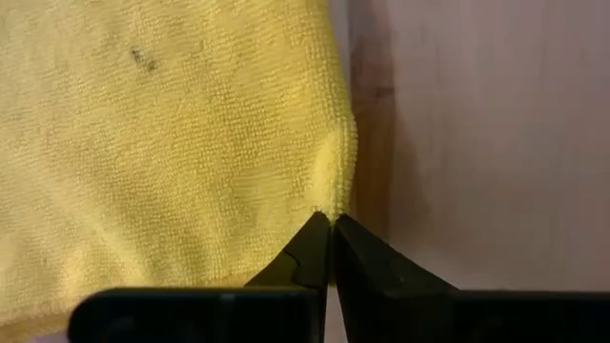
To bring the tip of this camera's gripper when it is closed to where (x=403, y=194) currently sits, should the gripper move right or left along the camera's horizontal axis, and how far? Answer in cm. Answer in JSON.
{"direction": "right", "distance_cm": 2.6}

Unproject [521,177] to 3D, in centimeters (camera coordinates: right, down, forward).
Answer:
(7.7, 0.1, 11.0)

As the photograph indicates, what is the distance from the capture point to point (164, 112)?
0.403 ft

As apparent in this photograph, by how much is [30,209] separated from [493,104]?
19.6 centimetres

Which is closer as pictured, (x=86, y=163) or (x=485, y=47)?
(x=485, y=47)

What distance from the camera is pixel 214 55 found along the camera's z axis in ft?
0.38

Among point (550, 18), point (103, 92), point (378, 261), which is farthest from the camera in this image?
point (103, 92)

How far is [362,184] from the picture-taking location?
0.387 feet

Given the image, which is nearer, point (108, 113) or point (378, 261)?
point (378, 261)

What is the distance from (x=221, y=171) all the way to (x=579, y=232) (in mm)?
133

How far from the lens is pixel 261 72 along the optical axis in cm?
11.5

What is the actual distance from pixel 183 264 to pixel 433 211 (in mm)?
101

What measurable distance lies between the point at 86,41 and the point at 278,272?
0.13 metres

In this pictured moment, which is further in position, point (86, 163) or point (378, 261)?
point (86, 163)

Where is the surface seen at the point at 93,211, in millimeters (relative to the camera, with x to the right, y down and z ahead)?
(-91, 16, 130)

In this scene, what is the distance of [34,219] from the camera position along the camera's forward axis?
13.7 cm

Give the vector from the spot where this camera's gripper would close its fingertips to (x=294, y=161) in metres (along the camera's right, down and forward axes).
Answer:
(-0.015, -0.024, 0.007)

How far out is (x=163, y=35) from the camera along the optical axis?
0.390 ft

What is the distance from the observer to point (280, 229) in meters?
0.12

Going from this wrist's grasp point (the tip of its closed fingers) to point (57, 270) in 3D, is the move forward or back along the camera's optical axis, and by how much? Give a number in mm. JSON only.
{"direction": "forward", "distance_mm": 28}

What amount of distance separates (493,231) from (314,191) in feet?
0.22

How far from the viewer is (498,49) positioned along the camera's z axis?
106mm

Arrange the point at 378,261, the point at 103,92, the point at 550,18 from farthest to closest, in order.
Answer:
1. the point at 103,92
2. the point at 550,18
3. the point at 378,261

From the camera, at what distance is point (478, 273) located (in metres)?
0.12

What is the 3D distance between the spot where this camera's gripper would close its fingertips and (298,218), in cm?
1.6

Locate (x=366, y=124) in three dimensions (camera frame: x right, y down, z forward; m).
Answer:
(0.022, -0.019, 0.115)

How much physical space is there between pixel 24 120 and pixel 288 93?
117 millimetres
